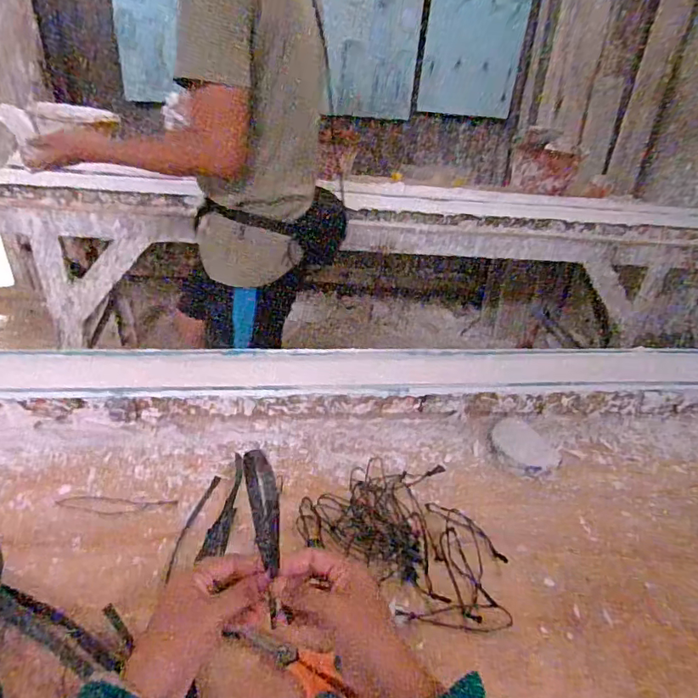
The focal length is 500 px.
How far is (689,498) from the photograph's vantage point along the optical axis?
62.6 cm

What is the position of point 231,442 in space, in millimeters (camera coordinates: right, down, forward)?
(-150, 120, 641)

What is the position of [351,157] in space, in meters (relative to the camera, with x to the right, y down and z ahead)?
(0.008, -0.707, 1.850)

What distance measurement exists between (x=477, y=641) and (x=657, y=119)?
8.092 ft

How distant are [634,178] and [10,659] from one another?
2.634 meters

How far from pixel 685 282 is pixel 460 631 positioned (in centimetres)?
206.4

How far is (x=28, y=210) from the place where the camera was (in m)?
1.346

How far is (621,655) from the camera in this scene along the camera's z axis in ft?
1.513

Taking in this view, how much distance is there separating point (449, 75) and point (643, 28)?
0.745 meters

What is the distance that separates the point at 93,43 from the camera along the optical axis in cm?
204.3

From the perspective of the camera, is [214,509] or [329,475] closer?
[214,509]

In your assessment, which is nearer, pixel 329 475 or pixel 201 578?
pixel 201 578

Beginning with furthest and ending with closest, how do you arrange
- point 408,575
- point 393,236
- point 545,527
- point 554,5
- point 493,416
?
1. point 554,5
2. point 393,236
3. point 493,416
4. point 545,527
5. point 408,575

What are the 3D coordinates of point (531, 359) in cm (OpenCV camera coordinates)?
(27.0, 1.6, 74.0)

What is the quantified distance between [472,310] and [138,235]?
170.7 centimetres

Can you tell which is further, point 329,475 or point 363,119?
point 363,119

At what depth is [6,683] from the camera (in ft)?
1.292

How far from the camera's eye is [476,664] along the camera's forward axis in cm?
44.9

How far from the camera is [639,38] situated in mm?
1984

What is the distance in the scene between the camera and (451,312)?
2.633m

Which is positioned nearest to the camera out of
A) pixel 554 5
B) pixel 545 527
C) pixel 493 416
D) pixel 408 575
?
pixel 408 575

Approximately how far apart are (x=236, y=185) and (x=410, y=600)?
83.7cm

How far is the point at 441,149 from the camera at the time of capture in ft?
7.767
